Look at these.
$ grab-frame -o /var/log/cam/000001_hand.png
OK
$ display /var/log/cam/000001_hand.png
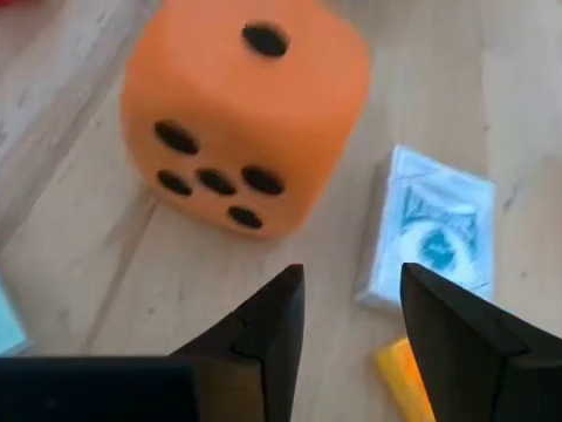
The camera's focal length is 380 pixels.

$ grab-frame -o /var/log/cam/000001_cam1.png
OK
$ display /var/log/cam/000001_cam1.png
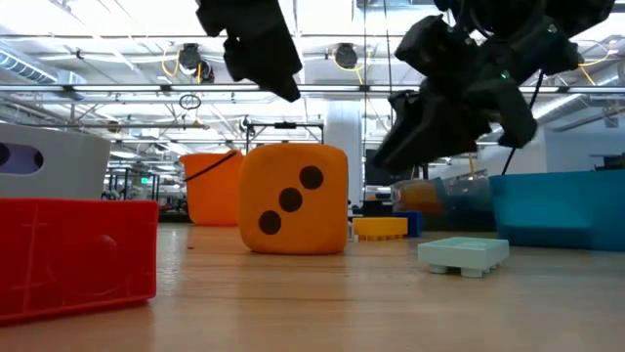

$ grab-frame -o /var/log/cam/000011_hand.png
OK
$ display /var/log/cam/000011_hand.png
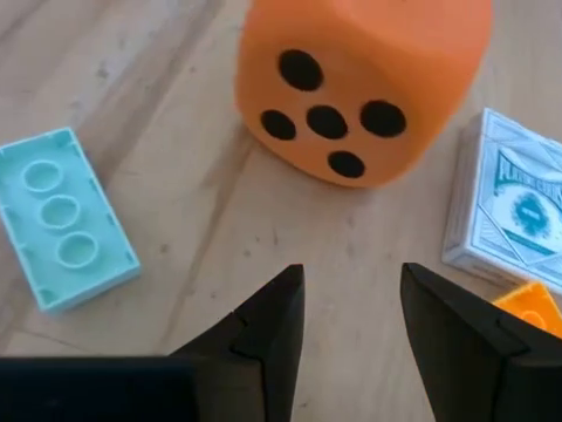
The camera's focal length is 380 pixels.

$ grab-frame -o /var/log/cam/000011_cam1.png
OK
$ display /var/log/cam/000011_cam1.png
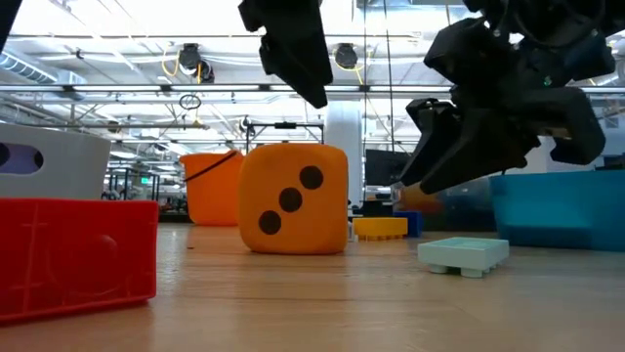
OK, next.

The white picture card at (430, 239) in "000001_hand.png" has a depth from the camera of nineteen centimetres.
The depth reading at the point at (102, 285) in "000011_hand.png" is thirteen centimetres.
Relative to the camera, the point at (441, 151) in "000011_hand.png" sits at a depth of twenty-one centimetres.
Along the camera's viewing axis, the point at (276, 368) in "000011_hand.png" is seven centimetres out.
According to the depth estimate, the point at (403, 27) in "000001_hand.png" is thirty centimetres from the camera.
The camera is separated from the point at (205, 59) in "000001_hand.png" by twelve centimetres.
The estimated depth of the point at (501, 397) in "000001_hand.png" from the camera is five centimetres.
